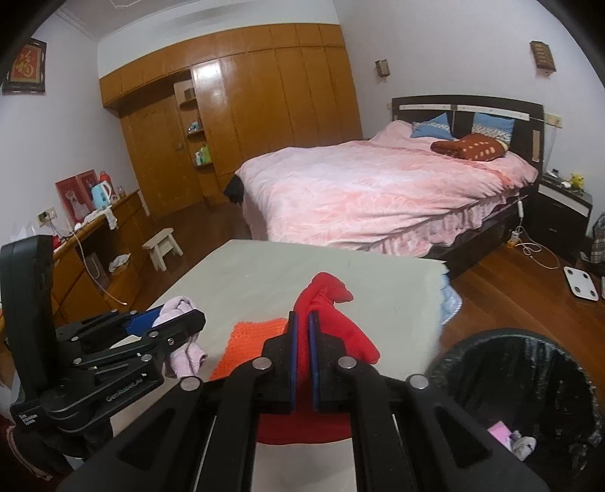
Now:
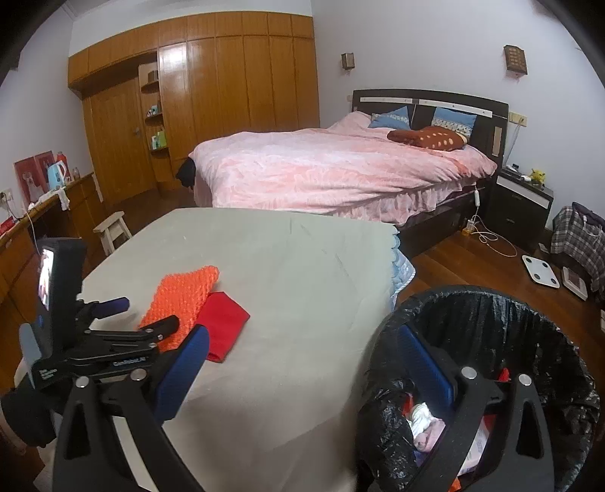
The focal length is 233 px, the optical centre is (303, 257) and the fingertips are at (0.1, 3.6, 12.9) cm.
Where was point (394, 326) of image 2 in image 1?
[438, 377]
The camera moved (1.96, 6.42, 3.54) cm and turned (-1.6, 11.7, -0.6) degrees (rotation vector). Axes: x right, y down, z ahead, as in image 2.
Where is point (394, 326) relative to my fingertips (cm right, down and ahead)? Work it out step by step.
In image 1: (438, 377)
Lens distortion: too large to triangulate
Depth ≈ 20.6 cm
Right of the camera ≈ 8.9 cm
Down from the camera ≈ 6.6 cm
Offset = (right, down, depth) - fingertips = (8.9, 6.6, 20.6) - (0.1, 3.6, 12.9) = (8.8, 3.0, 7.7) cm
Is that point where the fingertips would close? no
